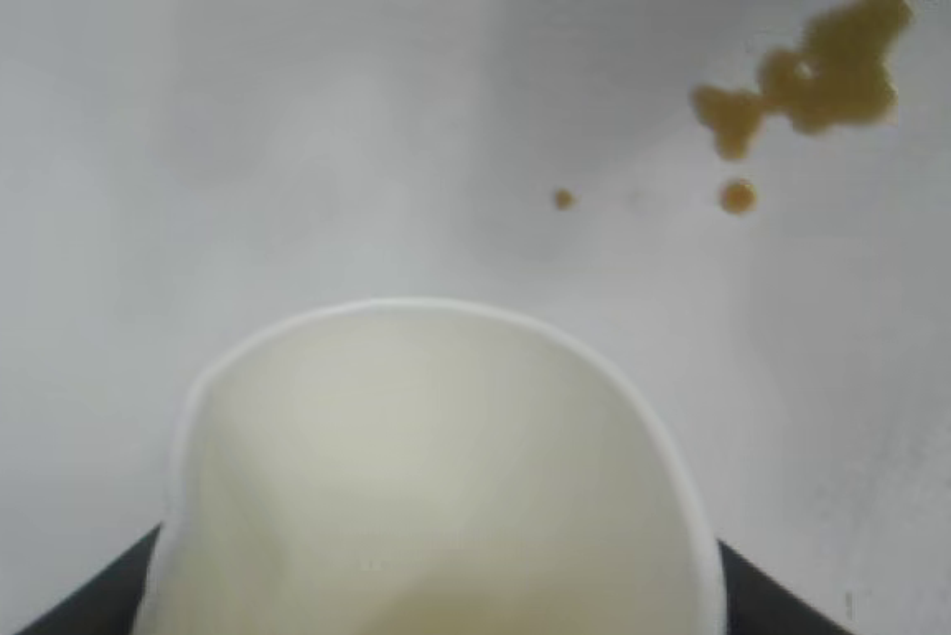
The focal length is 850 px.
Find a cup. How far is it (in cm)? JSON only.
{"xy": [435, 568], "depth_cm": 16.0}
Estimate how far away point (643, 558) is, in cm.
11.8
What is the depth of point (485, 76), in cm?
22.7
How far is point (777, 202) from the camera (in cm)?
20.8
